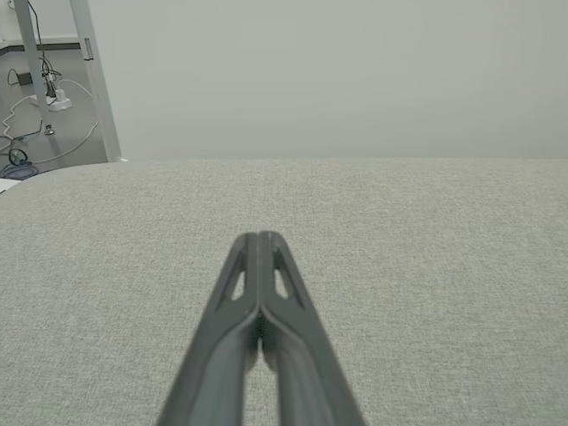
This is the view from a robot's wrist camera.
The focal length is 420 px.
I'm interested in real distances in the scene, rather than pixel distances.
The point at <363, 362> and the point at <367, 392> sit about 1.9 centimetres from each other.
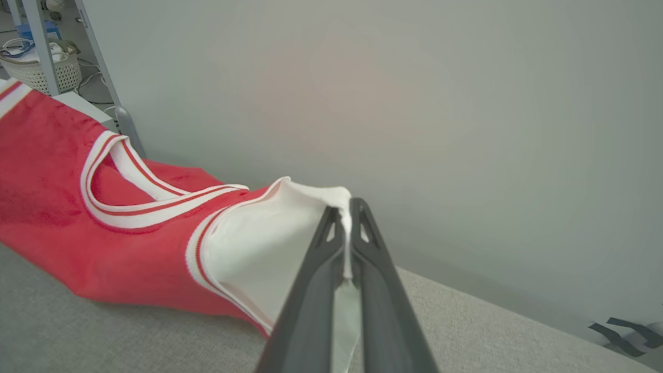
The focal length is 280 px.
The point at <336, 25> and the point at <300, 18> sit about 5.3 centimetres from each other.
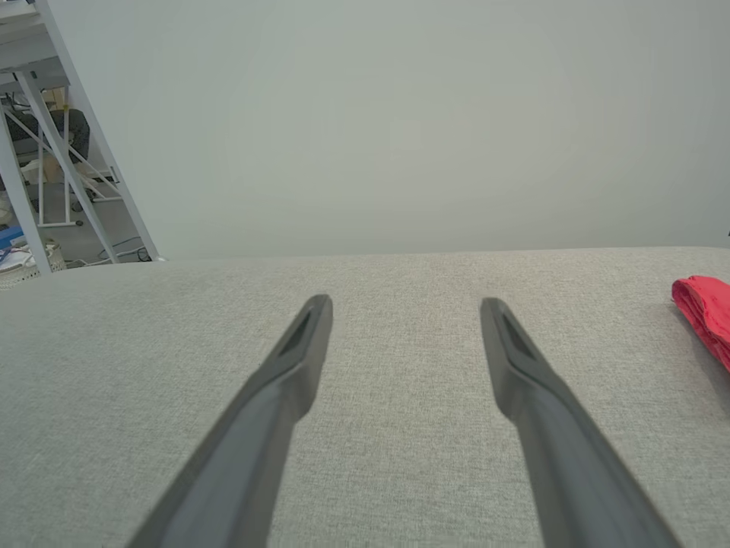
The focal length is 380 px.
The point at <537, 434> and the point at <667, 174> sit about 67.7 centimetres from each other.
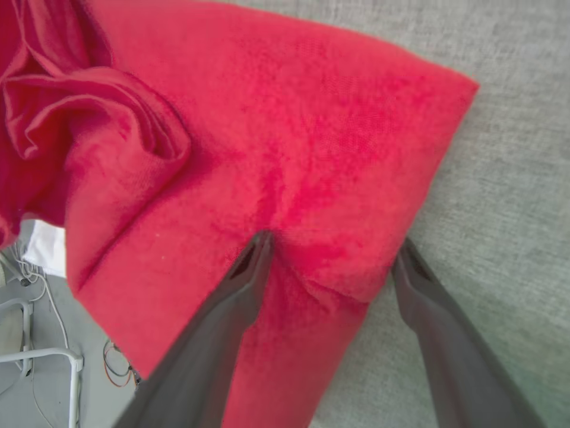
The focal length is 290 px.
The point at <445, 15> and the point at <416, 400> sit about 11.5 centimetres from each other.
